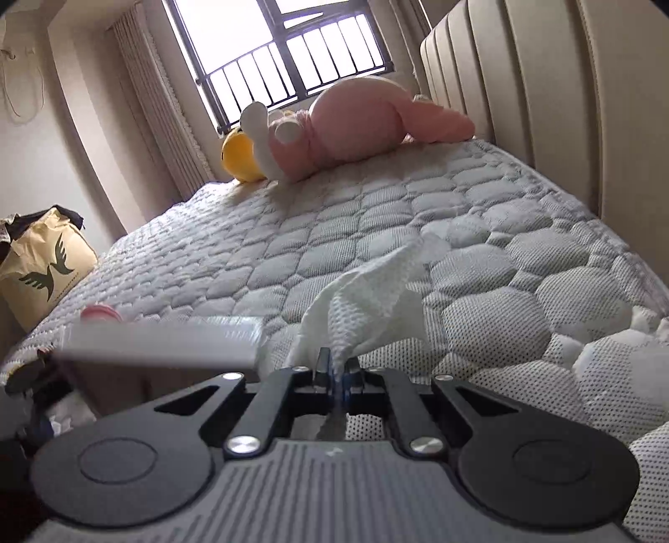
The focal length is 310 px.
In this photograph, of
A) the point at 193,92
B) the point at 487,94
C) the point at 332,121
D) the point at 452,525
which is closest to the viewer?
the point at 452,525

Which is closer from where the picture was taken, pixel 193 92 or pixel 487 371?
pixel 487 371

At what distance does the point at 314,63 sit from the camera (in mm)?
1734

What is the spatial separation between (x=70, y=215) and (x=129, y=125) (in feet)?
3.785

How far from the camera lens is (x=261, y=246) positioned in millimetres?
456

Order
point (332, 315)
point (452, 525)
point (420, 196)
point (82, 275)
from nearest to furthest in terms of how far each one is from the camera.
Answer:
point (452, 525) → point (332, 315) → point (420, 196) → point (82, 275)

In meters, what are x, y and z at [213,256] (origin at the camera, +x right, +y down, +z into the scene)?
(-0.207, -0.044, 0.505)

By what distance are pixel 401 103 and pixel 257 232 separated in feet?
1.303

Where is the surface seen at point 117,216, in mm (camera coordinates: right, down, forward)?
(-1401, -425, 1620)

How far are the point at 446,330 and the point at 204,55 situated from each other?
2.565m

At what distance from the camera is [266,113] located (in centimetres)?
64.7

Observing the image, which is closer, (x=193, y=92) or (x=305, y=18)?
(x=305, y=18)

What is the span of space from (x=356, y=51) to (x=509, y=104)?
1.780 metres

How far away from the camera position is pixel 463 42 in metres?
0.480

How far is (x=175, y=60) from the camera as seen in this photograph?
5.513 ft

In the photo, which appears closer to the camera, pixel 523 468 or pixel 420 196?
pixel 523 468

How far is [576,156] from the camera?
25.4 centimetres

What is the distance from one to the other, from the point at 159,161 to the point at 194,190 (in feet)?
1.320

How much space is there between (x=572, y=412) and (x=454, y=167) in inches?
16.57

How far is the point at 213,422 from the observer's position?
65mm

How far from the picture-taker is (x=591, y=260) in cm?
18.3

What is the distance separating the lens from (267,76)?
5.948ft

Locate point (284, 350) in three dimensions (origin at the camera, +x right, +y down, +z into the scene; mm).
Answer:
(-39, 54, 238)
